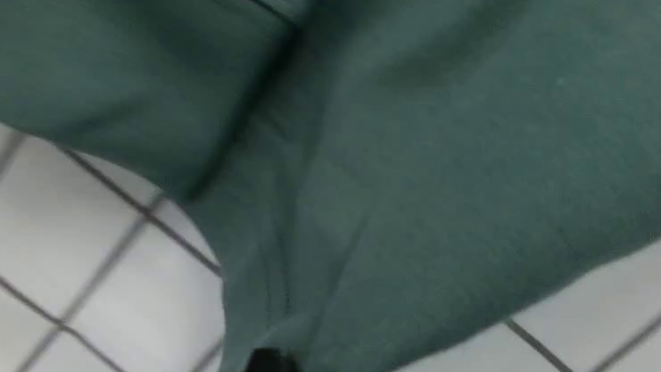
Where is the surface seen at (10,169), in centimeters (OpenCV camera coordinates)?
(-8.8, -0.4, 21.8)

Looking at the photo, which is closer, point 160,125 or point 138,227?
point 160,125

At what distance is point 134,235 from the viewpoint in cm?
22.1

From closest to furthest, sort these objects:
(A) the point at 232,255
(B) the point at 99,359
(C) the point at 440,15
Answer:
1. (C) the point at 440,15
2. (A) the point at 232,255
3. (B) the point at 99,359

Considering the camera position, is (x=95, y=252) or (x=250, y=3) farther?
(x=95, y=252)

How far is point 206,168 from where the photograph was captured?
20.2 cm

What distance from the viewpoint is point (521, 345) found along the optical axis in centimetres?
22.6

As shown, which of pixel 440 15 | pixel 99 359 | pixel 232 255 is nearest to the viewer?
pixel 440 15

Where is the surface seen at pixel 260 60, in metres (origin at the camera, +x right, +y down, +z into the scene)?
(-0.017, -0.030, 0.193)

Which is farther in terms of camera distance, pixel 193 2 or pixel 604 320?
pixel 604 320

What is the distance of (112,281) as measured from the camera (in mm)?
226

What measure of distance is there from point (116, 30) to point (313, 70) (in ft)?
0.154

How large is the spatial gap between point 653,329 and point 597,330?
14 mm

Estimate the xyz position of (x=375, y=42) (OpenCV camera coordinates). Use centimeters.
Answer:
(1.0, -3.3, 18.5)

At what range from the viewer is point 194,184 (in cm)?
20.3

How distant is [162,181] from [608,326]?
0.410ft

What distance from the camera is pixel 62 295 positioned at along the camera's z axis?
0.753ft

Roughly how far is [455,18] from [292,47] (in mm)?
40

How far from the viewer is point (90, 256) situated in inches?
8.84

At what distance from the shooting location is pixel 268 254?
0.199 metres

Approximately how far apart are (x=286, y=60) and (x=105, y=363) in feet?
0.356

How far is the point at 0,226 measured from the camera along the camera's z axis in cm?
22.4

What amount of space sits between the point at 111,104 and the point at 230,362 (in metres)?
0.075
